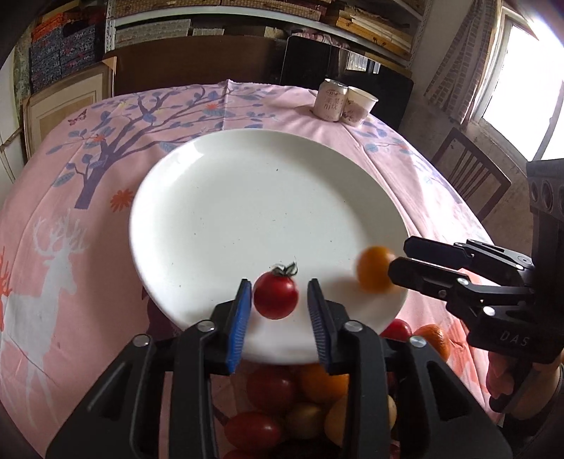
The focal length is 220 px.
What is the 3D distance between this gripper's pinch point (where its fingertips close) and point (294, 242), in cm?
7.1

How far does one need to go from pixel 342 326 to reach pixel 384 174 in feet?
1.038

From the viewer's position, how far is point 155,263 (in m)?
0.130

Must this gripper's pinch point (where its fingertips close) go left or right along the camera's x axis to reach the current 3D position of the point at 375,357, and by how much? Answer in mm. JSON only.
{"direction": "right", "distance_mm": 32}

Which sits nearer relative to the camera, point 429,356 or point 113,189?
point 429,356

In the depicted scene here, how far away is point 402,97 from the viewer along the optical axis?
3.656ft

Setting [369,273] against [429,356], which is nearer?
[429,356]

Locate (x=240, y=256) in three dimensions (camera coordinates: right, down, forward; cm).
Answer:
(-3.2, 2.0, 17.4)

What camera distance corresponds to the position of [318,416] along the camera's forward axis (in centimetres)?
9.3

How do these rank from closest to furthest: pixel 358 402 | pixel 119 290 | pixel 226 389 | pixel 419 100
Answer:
pixel 358 402
pixel 226 389
pixel 119 290
pixel 419 100

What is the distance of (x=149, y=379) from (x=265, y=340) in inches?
3.14

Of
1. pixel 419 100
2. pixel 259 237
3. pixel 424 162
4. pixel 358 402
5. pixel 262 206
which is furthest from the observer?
pixel 419 100

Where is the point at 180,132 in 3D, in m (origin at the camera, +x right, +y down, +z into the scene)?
(-0.153, -0.155, 0.288)

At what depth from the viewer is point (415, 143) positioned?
1.271 m

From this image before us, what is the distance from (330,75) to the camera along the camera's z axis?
938 mm

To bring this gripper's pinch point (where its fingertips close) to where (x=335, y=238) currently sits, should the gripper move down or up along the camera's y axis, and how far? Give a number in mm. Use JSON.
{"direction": "up", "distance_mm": 29}

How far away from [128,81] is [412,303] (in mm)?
1290

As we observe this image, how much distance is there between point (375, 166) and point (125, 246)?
1.217 ft

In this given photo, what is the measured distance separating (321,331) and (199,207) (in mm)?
158

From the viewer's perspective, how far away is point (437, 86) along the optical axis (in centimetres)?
91.1

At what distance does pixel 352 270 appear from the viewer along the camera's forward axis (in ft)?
0.612

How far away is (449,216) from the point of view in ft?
0.972

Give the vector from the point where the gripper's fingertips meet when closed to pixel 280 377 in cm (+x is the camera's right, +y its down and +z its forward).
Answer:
(0.1, 4.9, -2.5)

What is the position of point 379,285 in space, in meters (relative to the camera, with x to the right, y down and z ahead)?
(0.076, 0.040, 0.149)

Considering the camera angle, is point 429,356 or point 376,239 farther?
point 376,239

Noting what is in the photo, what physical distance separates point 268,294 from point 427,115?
65.88 inches

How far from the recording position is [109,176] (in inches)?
7.93
